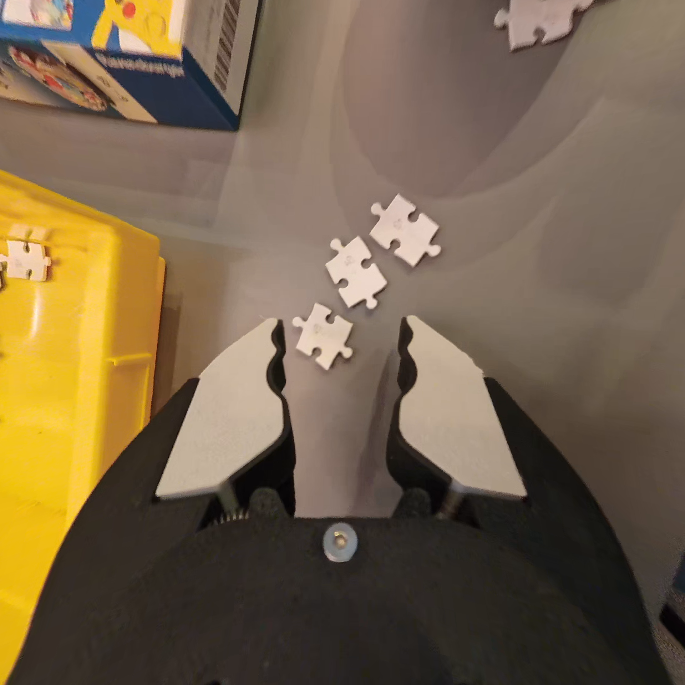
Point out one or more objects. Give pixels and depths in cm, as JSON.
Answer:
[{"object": "table", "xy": [518, 259], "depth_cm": 14.5}]

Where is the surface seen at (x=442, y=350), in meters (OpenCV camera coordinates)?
(0.035, 0.003, 0.102)

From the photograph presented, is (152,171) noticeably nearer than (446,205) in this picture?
No

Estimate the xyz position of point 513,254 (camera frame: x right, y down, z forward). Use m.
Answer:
(0.087, -0.044, 0.145)

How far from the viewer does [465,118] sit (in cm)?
14.6

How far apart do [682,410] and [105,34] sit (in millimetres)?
310

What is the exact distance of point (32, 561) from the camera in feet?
0.547

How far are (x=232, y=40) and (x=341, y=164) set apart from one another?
0.260 ft

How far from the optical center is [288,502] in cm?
17.3

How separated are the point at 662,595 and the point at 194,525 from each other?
0.223 metres

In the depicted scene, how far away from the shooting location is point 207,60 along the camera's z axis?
134mm

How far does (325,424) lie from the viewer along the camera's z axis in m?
0.168

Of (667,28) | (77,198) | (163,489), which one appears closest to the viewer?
(163,489)

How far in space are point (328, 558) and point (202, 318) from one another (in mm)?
163

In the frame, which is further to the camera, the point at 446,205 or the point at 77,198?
the point at 77,198

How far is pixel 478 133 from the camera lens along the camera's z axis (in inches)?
5.70

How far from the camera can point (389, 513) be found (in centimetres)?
16.4

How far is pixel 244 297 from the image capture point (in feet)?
0.565
